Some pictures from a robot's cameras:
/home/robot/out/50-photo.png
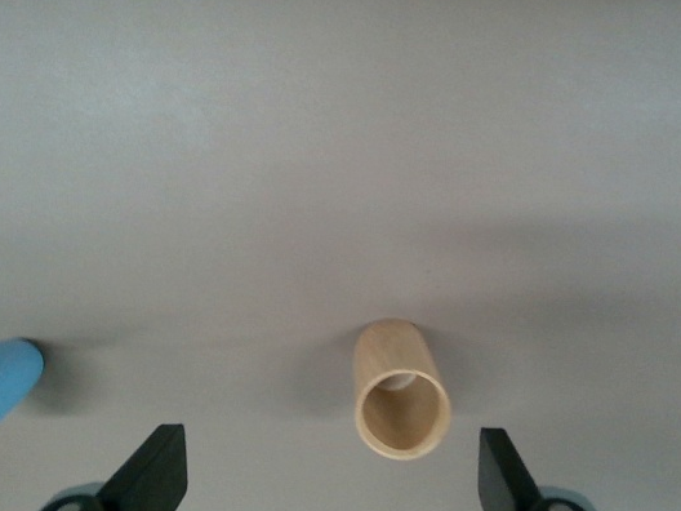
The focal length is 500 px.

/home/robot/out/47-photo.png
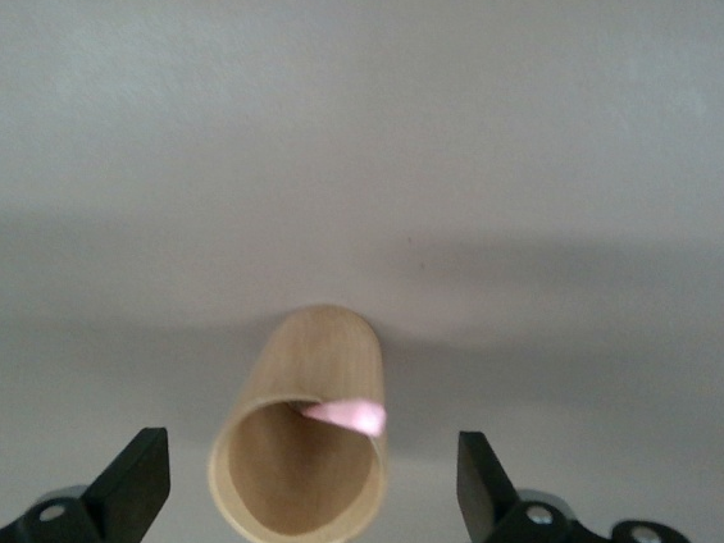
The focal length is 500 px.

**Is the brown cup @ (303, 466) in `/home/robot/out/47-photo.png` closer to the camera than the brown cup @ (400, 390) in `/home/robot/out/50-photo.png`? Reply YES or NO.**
YES

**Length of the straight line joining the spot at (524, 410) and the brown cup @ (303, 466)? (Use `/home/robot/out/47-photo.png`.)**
6.4 inches

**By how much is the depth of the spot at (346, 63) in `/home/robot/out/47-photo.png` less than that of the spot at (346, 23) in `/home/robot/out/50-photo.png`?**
6.7 inches

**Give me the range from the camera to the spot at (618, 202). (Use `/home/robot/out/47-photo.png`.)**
12.3 inches

